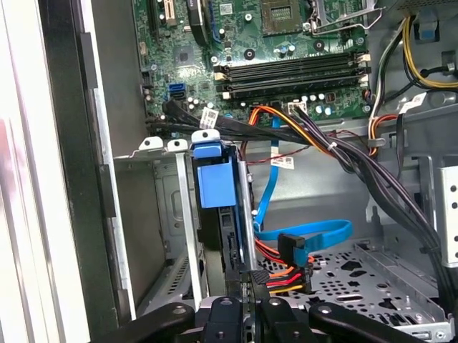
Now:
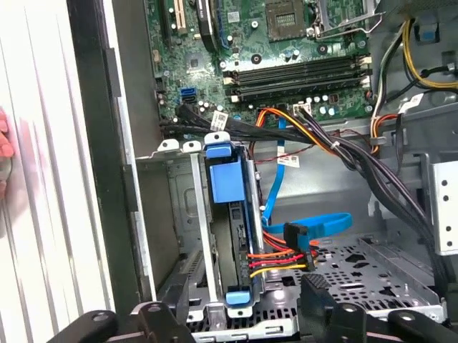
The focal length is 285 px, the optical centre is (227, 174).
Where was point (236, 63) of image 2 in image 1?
[228, 58]
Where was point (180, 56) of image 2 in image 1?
[169, 50]
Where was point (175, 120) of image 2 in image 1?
[163, 117]
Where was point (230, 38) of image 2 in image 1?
[222, 31]
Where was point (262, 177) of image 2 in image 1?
[255, 179]
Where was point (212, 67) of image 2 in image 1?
[203, 62]
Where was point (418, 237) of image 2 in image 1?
[421, 246]
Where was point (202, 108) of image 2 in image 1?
[191, 105]
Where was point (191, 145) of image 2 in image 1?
[177, 144]
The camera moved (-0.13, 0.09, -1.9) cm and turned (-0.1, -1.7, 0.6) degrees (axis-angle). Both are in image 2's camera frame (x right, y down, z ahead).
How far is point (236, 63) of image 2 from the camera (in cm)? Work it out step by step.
Match in image 1: (228, 58)
Lens distortion: small
With the camera's turn undone = (228, 58) rotated by (0.1, 1.7, -0.6) degrees = (235, 57)
Shift in y = 57 - 63 = -6 px, too small to triangulate
Depth by eye: about 32.4 cm
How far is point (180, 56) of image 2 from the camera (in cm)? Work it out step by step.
Match in image 1: (169, 50)
Lens distortion: small
With the camera's turn undone = (169, 50) rotated by (0.1, 1.7, -0.6) degrees = (176, 51)
Shift in y = 51 - 56 = -5 px, too small to triangulate
Depth by eye: about 32.9 cm
